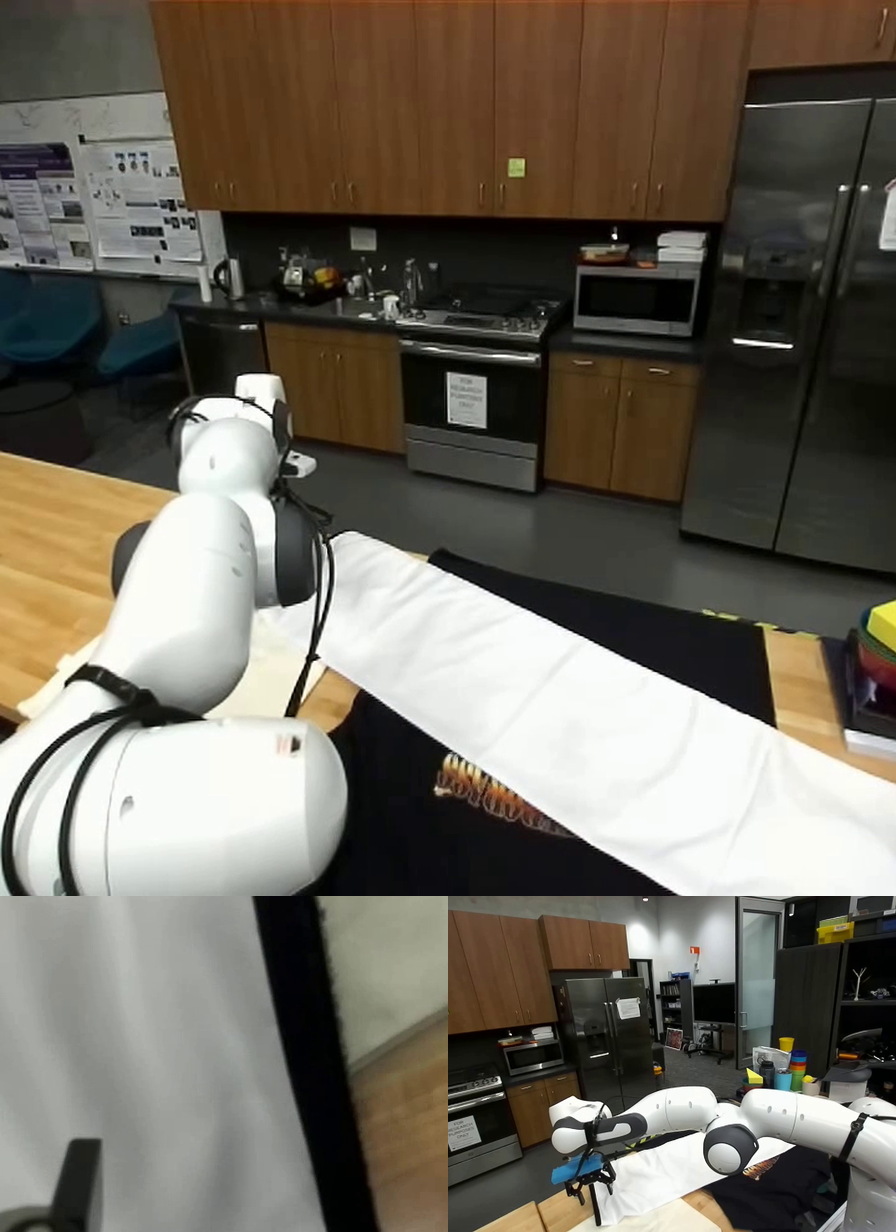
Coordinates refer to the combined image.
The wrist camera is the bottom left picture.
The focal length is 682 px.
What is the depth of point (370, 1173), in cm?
19.4
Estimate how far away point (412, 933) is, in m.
0.177
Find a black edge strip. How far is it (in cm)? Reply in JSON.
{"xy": [317, 1067], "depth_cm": 17.9}
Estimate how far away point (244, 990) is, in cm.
18.7
